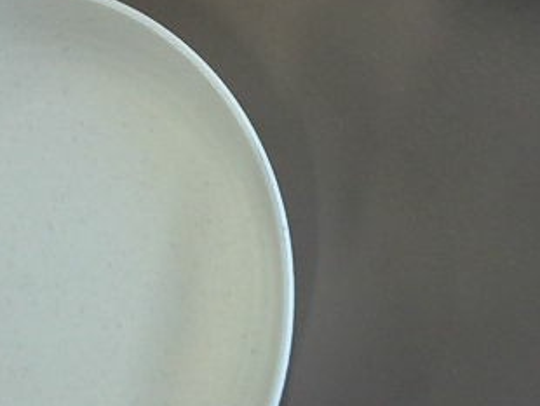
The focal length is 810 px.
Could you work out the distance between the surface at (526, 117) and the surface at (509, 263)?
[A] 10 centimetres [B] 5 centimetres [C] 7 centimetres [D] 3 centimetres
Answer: B
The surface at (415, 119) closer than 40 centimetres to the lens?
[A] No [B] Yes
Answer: B
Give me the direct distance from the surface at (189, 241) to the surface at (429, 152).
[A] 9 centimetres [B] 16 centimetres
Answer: A
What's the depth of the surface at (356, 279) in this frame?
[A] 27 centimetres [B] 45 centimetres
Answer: A
